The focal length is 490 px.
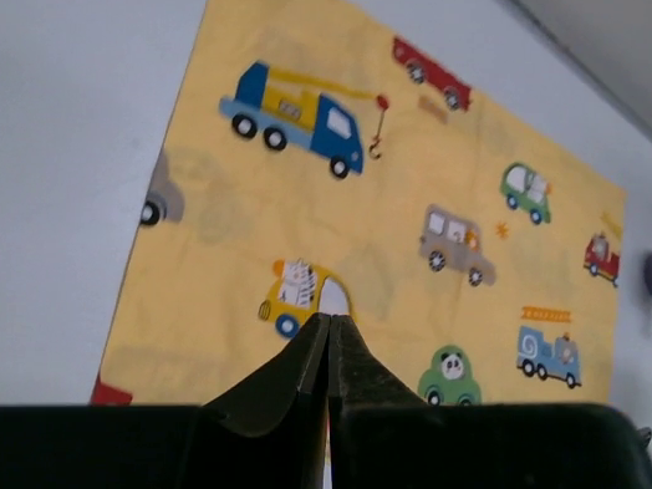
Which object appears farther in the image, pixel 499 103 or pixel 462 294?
pixel 499 103

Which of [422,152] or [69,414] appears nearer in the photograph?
[69,414]

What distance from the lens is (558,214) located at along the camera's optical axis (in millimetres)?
544

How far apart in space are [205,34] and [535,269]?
390 mm

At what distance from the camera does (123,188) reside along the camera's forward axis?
306mm

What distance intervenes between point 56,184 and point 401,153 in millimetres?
264

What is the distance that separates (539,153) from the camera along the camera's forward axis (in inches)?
21.07

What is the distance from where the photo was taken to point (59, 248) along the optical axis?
0.933 feet

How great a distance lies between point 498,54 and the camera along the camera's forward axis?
51.4 cm

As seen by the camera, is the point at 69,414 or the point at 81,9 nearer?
the point at 69,414

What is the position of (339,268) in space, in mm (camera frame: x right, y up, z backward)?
(11, -19, -381)

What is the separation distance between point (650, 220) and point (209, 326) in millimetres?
641

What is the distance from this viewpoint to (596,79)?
62.2cm

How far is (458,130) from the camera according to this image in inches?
18.44

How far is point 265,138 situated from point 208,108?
0.04 metres

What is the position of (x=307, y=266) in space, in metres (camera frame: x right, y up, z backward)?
(-0.013, -0.017, -0.367)

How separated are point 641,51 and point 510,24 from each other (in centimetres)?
18.9

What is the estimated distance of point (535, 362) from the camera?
499 mm

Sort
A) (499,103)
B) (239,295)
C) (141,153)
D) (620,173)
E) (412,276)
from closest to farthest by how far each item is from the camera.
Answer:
1. (141,153)
2. (239,295)
3. (412,276)
4. (499,103)
5. (620,173)

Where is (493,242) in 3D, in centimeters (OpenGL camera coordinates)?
(16.7, 0.2, -48.0)

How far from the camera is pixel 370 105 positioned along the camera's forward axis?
41.3 cm

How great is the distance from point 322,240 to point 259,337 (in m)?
0.09

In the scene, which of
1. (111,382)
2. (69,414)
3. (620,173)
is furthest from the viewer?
(620,173)
